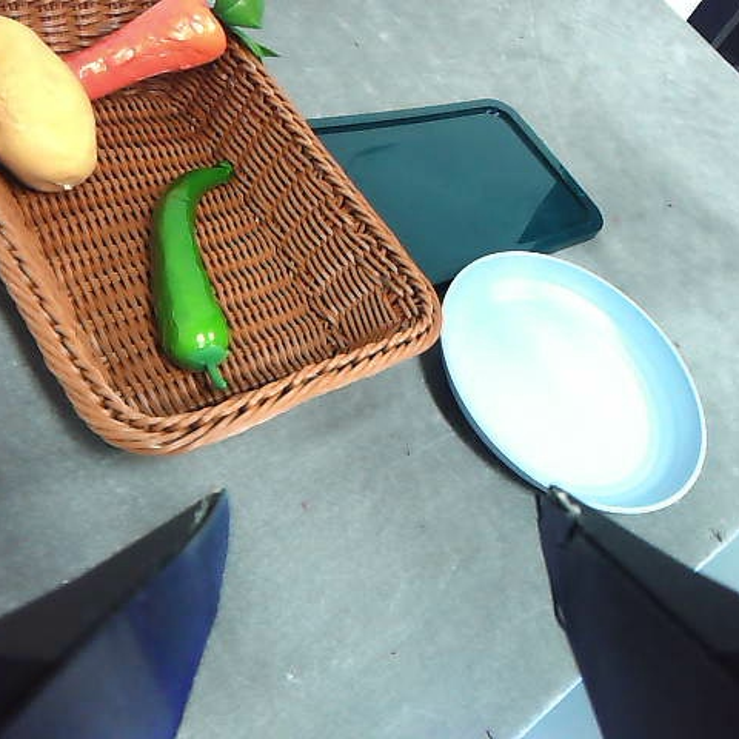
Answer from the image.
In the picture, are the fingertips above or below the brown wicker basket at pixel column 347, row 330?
Below
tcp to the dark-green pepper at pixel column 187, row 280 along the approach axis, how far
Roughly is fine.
Approximately 23 centimeters
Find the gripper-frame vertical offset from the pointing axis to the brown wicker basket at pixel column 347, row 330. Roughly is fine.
5 centimeters down
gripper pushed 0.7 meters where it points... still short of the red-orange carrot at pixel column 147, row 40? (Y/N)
N
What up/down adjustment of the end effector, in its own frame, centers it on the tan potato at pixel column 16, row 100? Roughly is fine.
7 centimeters up
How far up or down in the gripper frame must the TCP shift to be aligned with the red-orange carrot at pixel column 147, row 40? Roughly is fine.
11 centimeters up
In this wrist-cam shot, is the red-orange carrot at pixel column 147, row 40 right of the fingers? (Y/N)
N
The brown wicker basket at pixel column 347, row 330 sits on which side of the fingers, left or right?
Left
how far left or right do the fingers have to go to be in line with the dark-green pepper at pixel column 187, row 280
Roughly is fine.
10 centimeters left
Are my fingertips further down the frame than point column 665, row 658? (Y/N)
N
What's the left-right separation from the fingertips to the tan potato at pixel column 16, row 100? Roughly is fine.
18 centimeters left
